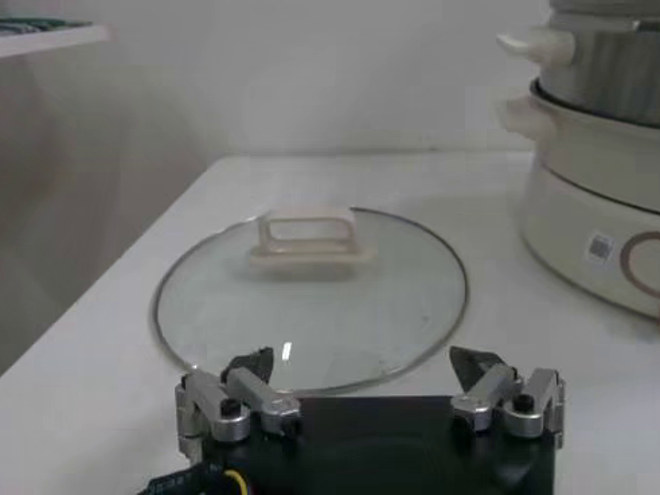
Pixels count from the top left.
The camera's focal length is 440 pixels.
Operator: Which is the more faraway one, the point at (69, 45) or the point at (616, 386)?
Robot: I think the point at (69, 45).
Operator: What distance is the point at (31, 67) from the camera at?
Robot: Approximately 72.7 centimeters.
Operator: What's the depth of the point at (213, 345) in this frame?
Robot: Roughly 34.8 centimeters.
